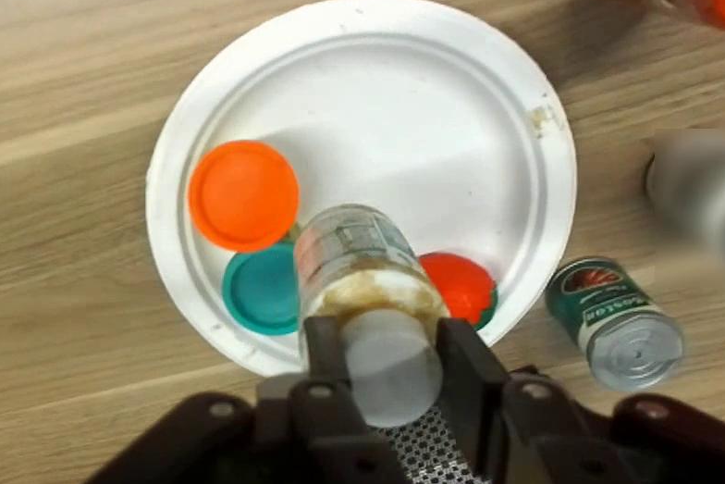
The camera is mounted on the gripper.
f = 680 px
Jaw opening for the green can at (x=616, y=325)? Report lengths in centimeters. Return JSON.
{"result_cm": 4.5}
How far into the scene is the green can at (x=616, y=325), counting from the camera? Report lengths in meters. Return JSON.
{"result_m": 0.327}
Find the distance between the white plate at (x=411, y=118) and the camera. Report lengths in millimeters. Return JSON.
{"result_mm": 345}
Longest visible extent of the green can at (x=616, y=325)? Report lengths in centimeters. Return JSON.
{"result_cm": 7.6}
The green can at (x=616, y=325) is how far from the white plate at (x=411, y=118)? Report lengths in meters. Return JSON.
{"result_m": 0.142}
